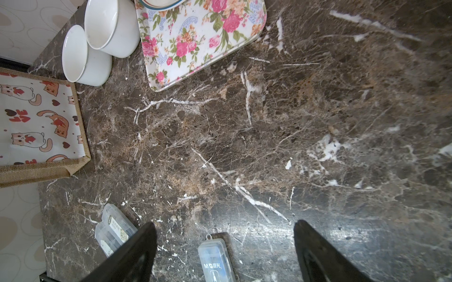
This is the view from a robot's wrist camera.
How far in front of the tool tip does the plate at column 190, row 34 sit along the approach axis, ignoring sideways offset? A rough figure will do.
24 centimetres
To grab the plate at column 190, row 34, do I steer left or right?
Left
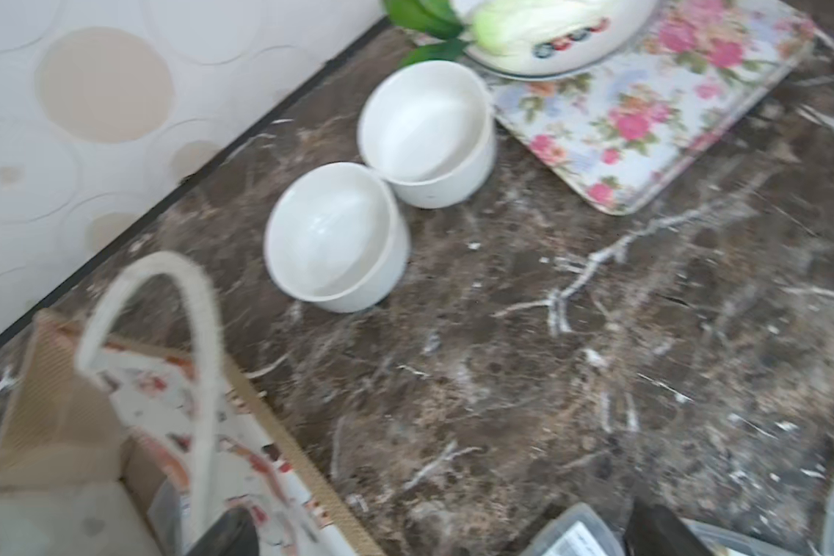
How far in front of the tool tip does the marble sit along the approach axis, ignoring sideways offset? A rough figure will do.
22 centimetres
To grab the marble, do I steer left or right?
Right
